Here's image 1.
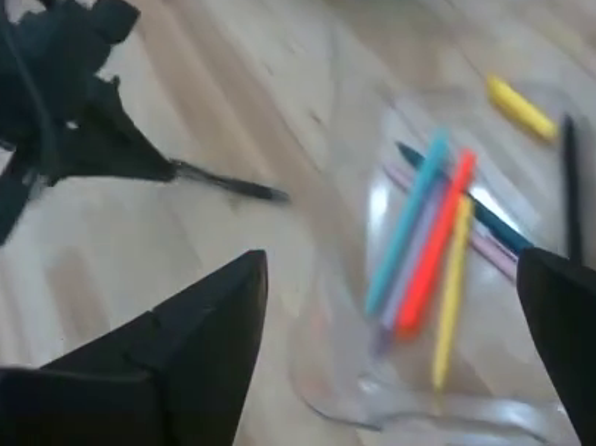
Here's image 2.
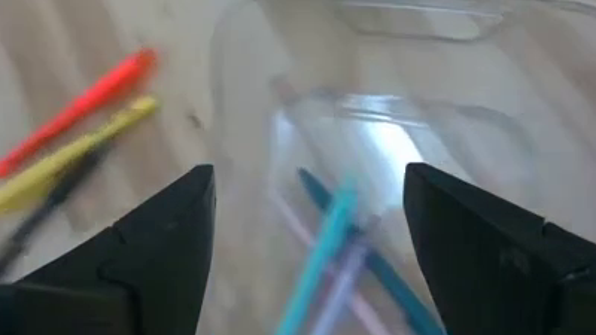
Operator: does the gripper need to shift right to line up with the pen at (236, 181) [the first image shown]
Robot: nope
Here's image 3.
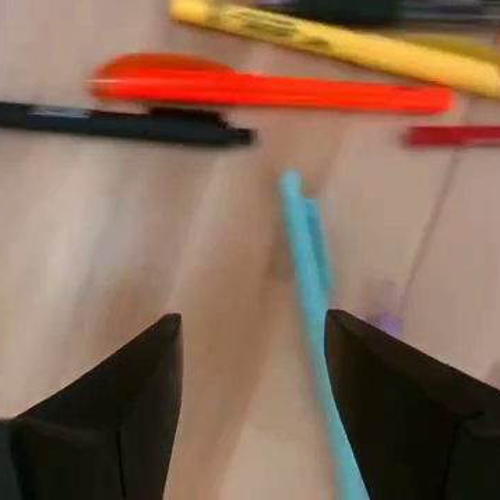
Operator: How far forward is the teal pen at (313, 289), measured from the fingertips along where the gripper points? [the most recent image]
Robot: 6.4 cm
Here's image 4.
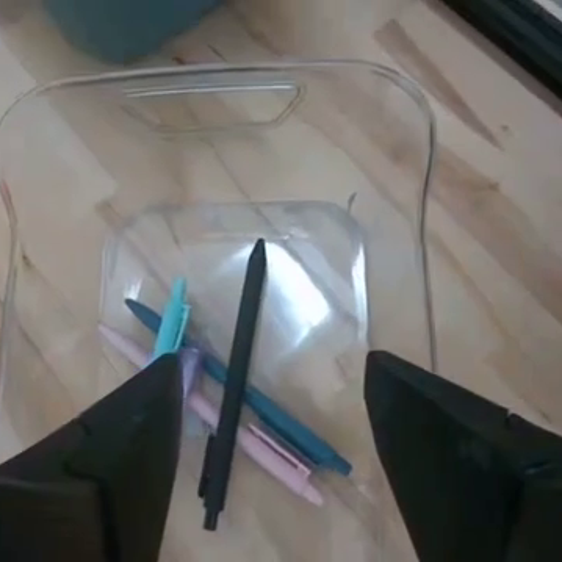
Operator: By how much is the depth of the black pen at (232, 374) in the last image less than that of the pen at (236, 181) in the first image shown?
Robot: 13.6 cm
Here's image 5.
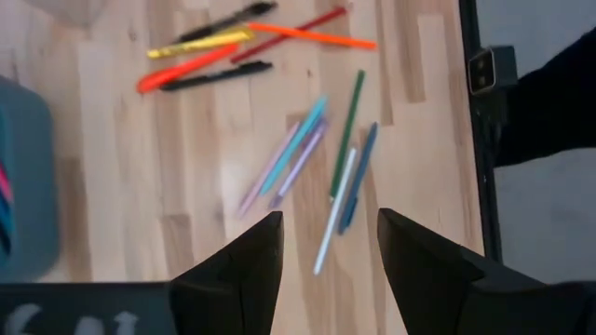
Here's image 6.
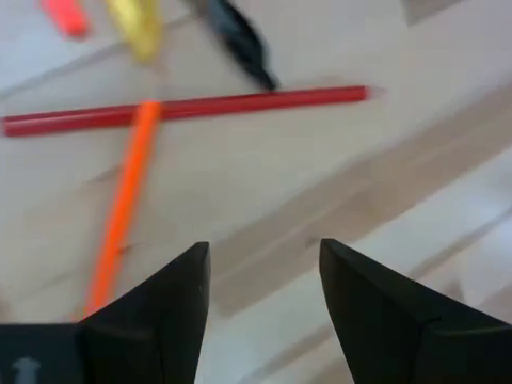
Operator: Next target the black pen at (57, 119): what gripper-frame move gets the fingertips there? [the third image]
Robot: left by 6.8 cm; up by 4.4 cm; forward by 8.3 cm
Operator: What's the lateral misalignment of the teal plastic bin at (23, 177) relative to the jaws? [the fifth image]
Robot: left by 30.9 cm
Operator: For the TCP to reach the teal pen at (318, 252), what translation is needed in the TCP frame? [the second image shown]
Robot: right by 1.8 cm; down by 10.9 cm; forward by 11.4 cm
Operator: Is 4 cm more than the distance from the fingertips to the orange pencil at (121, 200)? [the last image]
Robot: nope
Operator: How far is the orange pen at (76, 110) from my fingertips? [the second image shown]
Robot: 25.3 cm
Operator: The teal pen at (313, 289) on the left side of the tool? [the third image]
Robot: nope
